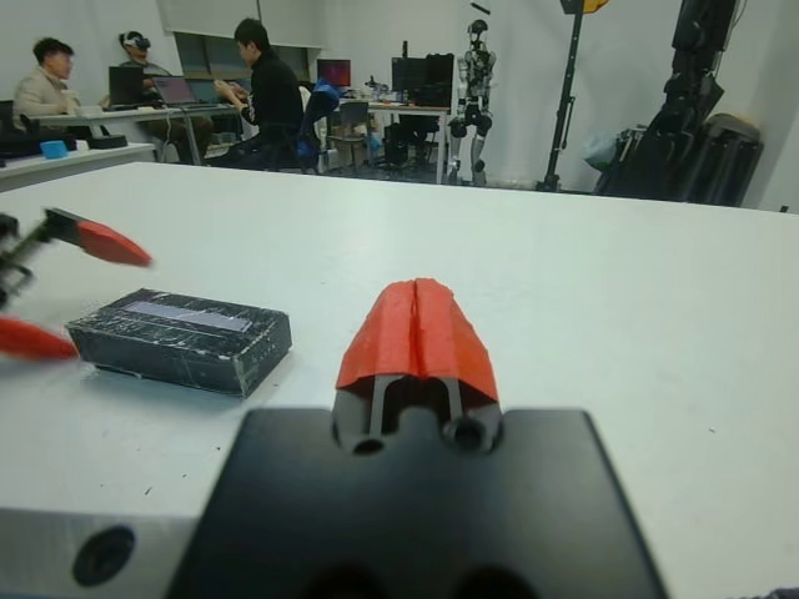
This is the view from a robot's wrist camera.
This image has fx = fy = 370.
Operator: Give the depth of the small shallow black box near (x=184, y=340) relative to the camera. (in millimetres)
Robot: That's 206 millimetres.
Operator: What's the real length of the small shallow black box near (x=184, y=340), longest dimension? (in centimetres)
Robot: I'd say 12.0 centimetres.
